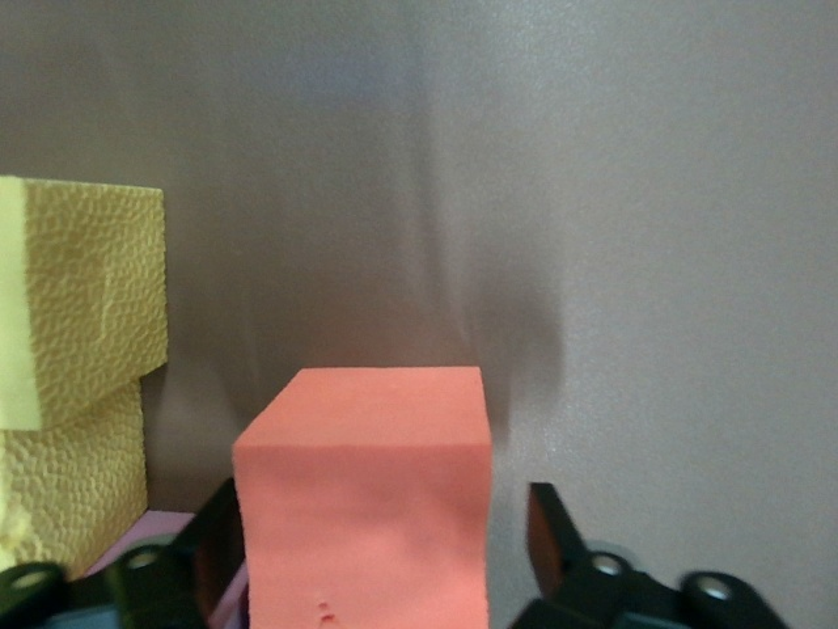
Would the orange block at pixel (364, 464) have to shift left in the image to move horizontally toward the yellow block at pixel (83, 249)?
yes
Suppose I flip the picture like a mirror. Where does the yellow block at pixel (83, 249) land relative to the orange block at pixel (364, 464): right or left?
right
